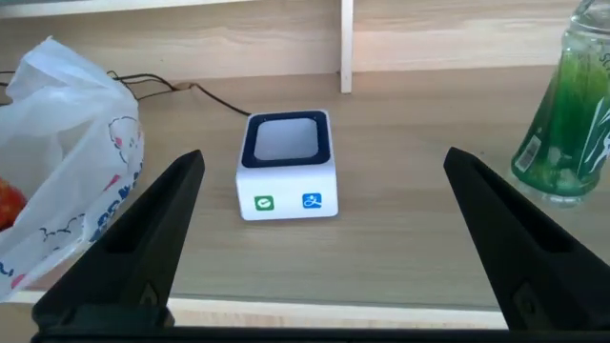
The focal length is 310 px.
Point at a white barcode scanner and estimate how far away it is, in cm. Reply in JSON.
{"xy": [288, 167], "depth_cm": 28.7}
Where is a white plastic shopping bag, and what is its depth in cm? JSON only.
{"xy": [67, 191], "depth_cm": 29.3}
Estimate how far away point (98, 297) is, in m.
0.064
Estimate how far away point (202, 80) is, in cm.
66.6
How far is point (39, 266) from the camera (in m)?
0.254
